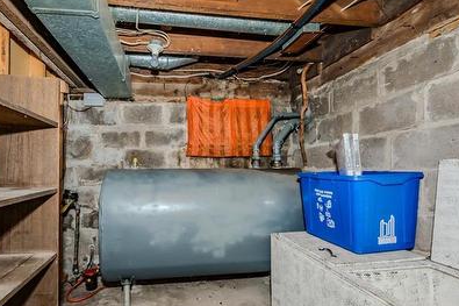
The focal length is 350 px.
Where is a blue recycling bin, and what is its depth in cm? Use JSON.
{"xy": [361, 210], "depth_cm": 167.6}
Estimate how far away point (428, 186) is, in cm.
173.1
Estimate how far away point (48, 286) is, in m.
1.709
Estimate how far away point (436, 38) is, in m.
1.682
